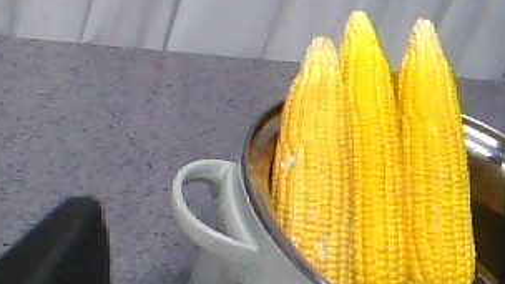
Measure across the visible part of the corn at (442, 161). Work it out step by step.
Physical span ≈ 4.1 cm
Edges: (402, 164), (465, 160)
Span in the image = √((465 - 402)² + (164 - 160)²) = 63 px
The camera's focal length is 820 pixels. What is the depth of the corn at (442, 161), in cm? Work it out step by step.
Distance from the camera = focal length · physical span / span in the image = 820 · 4.1 / 63 = 53.4 cm
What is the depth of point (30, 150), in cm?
62.6
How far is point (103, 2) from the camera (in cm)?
77.5
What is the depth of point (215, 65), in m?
0.832
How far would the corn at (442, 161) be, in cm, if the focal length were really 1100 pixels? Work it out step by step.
Distance from the camera = focal length · physical span / span in the image = 1100 · 4.1 / 63 = 71.6 cm
